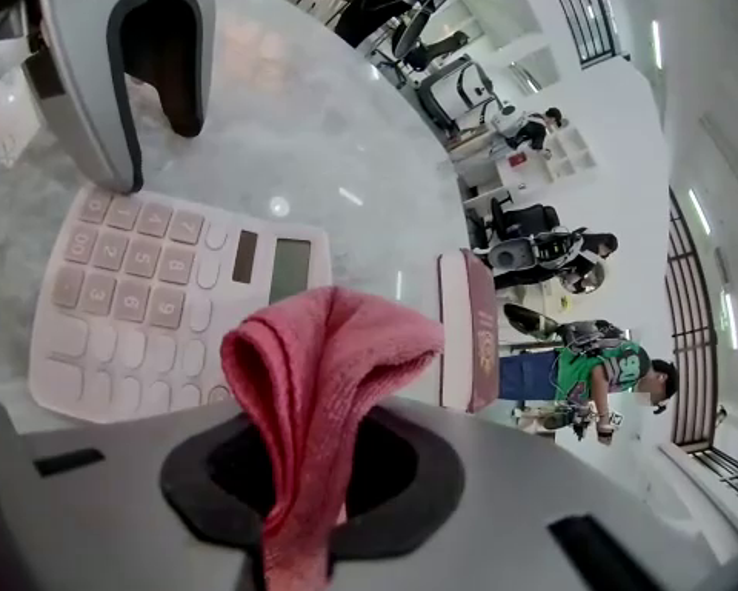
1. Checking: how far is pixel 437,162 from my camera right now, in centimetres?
I'd estimate 46.4 centimetres.
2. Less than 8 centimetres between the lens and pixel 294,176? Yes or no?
No
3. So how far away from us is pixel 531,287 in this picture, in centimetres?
Around 251.4 centimetres.
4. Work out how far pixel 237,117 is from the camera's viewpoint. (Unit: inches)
5.4 inches, roughly.
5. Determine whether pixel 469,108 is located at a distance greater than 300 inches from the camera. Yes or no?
No
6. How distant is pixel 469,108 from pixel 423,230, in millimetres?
About 4121 millimetres, straight-line.
